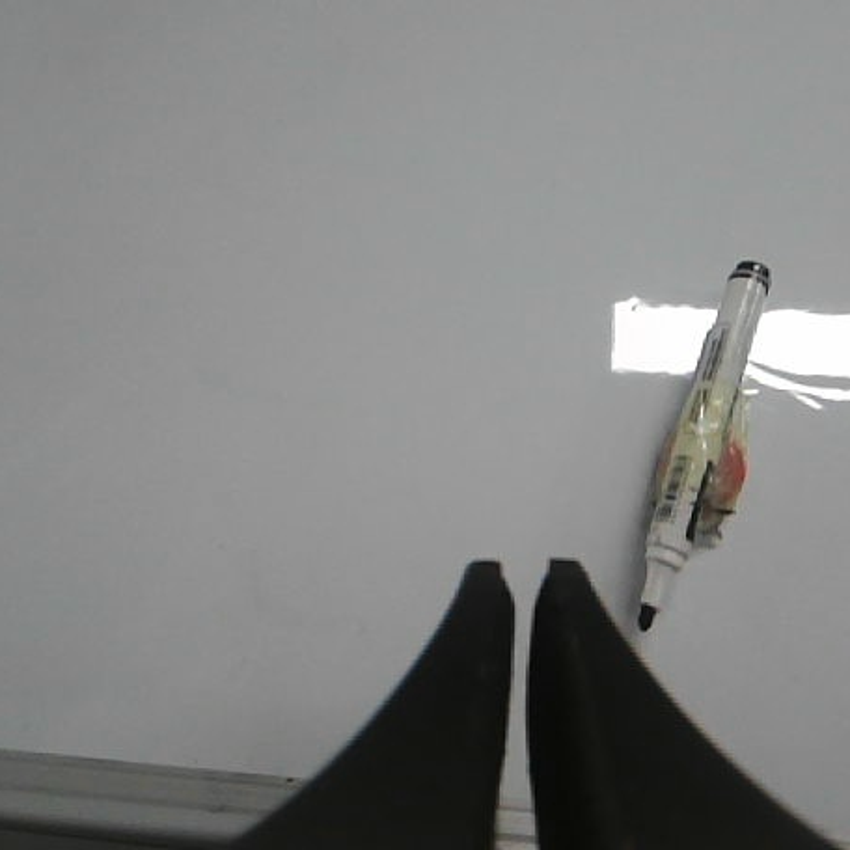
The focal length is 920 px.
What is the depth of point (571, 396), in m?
0.35
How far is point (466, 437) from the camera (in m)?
0.34
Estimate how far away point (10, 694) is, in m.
0.30
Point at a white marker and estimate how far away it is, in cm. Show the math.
Location: (701, 468)
Endpoints: (650, 627), (769, 270)
Size in pixels = √((769 − 650)² + (627 − 270)²) = 376 px
Physical size ≈ 13.8 cm
Distance from the camera = focal length × physical size ÷ size in pixels = 920 × 13.8 ÷ 376 = 33.8 cm
